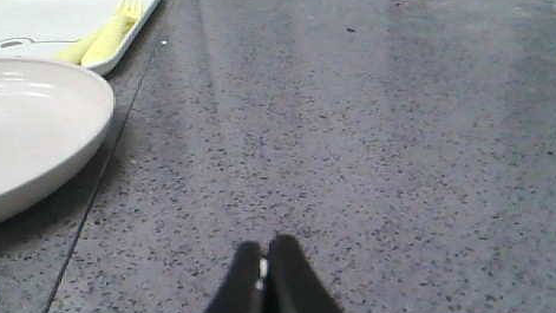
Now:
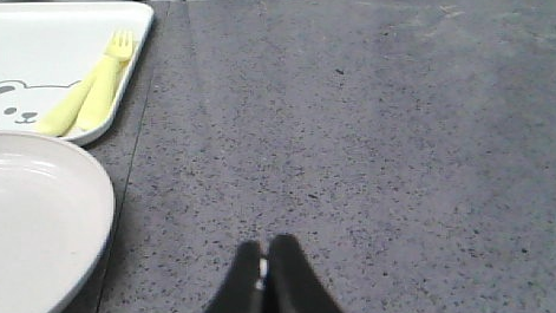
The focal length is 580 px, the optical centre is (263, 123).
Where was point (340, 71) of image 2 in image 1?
[351, 30]
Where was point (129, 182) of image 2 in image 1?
[132, 108]
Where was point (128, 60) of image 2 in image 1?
[135, 20]
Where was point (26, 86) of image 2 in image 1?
[33, 42]
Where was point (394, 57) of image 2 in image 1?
[407, 19]
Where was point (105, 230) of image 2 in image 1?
[104, 121]
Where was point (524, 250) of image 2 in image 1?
[551, 152]
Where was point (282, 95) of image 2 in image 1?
[292, 46]
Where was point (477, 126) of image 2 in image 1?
[495, 65]
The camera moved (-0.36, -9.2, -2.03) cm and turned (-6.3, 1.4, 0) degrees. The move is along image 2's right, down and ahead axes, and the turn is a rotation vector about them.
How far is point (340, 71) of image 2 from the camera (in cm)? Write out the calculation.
In image 1: (351, 30)
Lens distortion: small
With the camera's turn undone = (351, 30) rotated by (6.3, -1.4, 0) degrees = (338, -36)
Shift in y = -36 − 71 = -107 px
Pixels from centre = -36 − 123 = -159 px
Depth = (focal length × move down − pixels from centre × move ahead) ÷ shift = (580 × (-9.2) − (-159) × (-2.03)) ÷ (-107) = (-5336 − 322.77) ÷ (-107) = -5658.77 ÷ (-107) = 52.9 cm
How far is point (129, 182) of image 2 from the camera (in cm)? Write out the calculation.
In image 1: (132, 108)
Lens distortion: small
With the camera's turn undone = (132, 108) rotated by (6.3, -1.4, 0) degrees = (116, 43)
Shift in y = 43 − 182 = -139 px
Pixels from centre = 43 − 123 = -80 px
Depth = (focal length × move down − pixels from centre × move ahead) ÷ shift = (580 × (-9.2) − (-80) × (-2.03)) ÷ (-139) = (-5336 − 162.4) ÷ (-139) = -5498.4 ÷ (-139) = 39.6 cm
